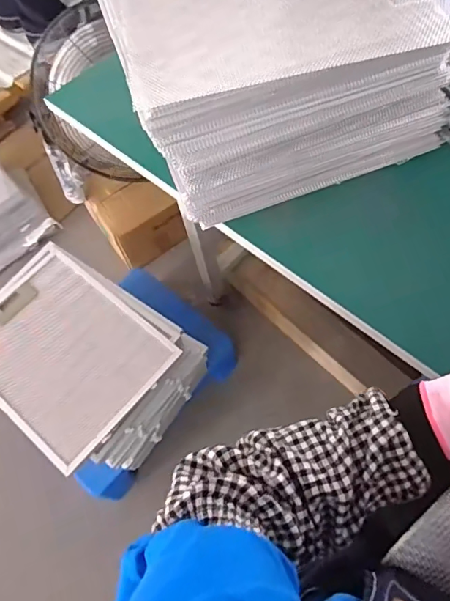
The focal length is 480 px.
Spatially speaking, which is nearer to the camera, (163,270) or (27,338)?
(27,338)

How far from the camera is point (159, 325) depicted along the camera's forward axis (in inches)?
34.85

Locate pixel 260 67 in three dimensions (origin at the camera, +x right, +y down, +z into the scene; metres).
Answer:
(0.036, -0.237, 0.472)

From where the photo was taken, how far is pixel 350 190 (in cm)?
69.0

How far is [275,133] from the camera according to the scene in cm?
52.7

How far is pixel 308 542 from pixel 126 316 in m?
0.603

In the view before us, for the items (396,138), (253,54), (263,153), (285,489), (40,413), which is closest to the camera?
(285,489)

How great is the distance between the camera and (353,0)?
498mm

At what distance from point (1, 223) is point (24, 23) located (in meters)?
0.727

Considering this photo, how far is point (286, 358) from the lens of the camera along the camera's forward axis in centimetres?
136.7

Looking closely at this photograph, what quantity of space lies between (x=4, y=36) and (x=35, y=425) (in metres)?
1.564

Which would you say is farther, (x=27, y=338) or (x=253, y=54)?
(x=27, y=338)

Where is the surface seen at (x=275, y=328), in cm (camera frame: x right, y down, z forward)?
(14.4, 7.6, 136.5)

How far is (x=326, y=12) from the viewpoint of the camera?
0.492m

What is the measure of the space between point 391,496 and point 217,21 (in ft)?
1.604

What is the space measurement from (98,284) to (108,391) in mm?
200

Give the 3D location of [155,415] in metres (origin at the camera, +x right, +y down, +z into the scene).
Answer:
(-0.134, 0.221, 0.978)

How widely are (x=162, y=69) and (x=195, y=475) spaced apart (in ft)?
1.232

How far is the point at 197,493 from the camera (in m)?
0.356

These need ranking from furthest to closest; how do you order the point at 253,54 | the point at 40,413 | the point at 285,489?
the point at 40,413 > the point at 253,54 > the point at 285,489

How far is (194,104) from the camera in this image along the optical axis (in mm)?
468

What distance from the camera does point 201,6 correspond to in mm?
520

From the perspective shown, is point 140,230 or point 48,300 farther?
point 140,230
